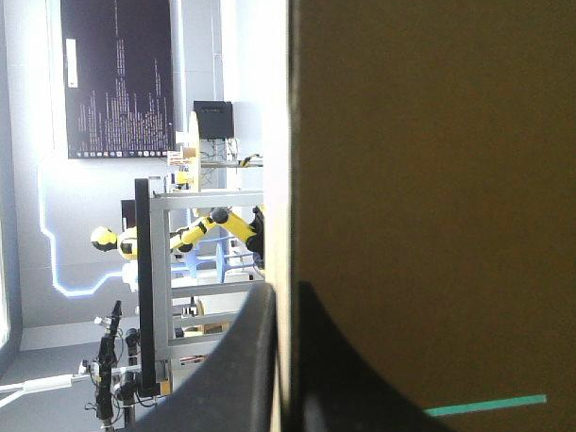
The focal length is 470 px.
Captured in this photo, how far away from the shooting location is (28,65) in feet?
16.401

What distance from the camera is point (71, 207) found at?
17.462 ft

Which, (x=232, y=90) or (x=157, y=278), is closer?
(x=157, y=278)

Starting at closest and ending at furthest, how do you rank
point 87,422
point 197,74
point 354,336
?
point 354,336 < point 87,422 < point 197,74

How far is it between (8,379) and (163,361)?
4.225m

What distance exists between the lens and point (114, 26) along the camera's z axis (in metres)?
5.171

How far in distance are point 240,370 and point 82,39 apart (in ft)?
19.122

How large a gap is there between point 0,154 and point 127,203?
134.9cm

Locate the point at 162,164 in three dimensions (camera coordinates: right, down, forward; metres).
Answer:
(-1.493, -0.616, 5.540)

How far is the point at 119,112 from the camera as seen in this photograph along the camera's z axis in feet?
17.395

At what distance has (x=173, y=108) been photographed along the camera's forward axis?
5464 millimetres

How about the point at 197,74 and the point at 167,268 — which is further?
the point at 197,74

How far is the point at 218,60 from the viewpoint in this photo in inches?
218.84

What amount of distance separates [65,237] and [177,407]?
5862 mm

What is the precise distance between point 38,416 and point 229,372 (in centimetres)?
485.7

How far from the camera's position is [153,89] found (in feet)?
17.633

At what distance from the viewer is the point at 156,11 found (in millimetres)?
5284

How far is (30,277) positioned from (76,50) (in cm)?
259.3

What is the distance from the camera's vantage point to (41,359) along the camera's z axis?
5155 millimetres

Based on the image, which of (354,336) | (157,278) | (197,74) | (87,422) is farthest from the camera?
(197,74)

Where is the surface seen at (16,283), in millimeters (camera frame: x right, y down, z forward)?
(-3010, 746, 5236)

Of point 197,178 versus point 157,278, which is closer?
point 157,278

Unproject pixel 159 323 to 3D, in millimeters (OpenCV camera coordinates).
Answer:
(-427, 354, 1565)
